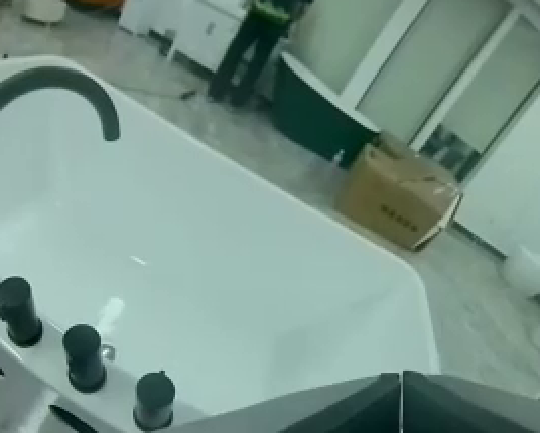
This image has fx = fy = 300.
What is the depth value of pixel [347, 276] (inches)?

It's roughly 37.0 in from the lens.

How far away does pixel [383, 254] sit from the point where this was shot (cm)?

Depth: 90.8 cm.

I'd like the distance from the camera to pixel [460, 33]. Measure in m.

I'd estimate 2.650 m.

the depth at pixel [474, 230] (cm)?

It's about 321.2 cm away.

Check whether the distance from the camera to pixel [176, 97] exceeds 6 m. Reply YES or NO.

NO

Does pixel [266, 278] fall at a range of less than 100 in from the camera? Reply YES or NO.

YES

